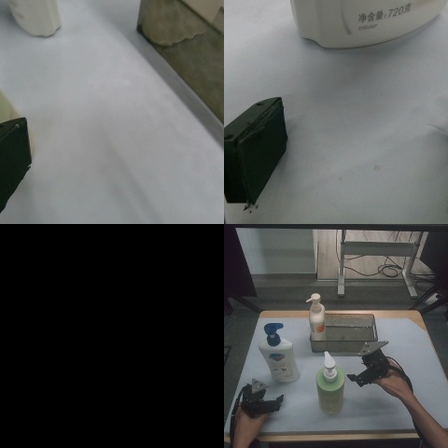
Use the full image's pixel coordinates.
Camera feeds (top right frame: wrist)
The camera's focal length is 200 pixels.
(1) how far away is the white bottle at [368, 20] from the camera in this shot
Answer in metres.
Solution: About 0.104 m.
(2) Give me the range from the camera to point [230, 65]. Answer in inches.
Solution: About 5.0 in.
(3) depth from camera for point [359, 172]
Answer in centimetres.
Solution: About 9.5 cm.
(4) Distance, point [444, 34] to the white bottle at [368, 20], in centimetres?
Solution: About 5.8 cm.
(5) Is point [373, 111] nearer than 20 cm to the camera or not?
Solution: Yes.
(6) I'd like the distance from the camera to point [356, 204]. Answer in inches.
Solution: About 3.5 in.
